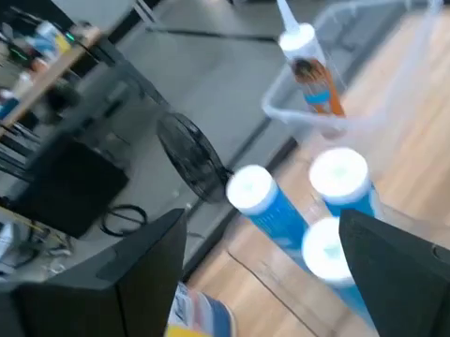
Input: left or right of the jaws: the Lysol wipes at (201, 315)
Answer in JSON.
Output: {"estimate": "left"}
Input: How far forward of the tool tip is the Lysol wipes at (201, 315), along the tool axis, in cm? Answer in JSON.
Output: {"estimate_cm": 20.2}
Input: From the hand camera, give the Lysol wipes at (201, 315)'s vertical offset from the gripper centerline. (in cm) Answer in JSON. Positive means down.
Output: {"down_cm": 24.9}
